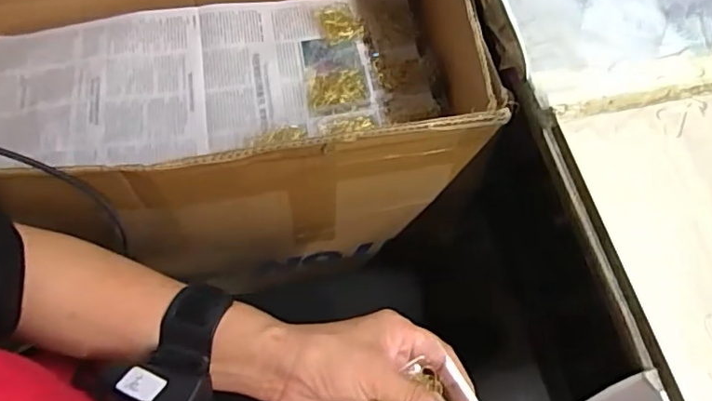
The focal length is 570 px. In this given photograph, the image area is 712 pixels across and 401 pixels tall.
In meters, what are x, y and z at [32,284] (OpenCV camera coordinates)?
(-0.204, 0.052, 0.373)

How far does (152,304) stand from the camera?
0.386 meters

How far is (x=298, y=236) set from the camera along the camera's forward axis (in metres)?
0.622

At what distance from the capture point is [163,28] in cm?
73.5

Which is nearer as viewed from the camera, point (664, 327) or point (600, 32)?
point (664, 327)

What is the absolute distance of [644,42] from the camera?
1.526ft

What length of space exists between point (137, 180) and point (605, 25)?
0.406 m

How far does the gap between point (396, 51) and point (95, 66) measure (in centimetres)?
37.8

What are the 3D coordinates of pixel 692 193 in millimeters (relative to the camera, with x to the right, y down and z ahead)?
(245, -6, 409)

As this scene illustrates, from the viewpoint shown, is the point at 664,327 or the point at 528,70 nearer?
the point at 664,327

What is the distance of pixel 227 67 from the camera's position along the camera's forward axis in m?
0.717

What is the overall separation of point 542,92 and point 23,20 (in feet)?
2.187

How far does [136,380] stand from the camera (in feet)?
1.153

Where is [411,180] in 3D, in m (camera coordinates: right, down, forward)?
(0.055, -0.020, 0.556)

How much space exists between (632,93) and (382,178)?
22.5 cm

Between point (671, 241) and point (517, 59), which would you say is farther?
point (517, 59)

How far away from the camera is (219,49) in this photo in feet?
2.374

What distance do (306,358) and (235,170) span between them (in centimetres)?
17.6

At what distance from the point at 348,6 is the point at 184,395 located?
1.850 ft

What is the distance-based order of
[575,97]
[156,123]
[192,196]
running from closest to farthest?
[575,97] < [192,196] < [156,123]

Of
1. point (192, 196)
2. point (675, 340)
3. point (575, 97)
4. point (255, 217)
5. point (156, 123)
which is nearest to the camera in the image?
point (675, 340)

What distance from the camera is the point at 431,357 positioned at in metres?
0.396

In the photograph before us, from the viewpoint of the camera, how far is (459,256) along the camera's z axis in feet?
3.668
